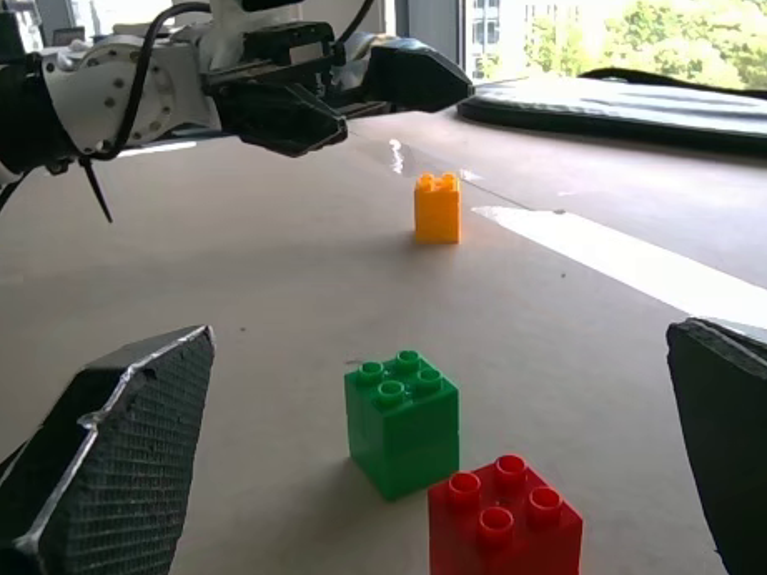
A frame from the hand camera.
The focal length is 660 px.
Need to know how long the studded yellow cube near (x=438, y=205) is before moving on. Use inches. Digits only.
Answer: 1.8
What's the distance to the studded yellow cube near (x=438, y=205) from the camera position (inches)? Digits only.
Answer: 17.5
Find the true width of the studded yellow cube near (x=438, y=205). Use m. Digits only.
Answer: 0.030
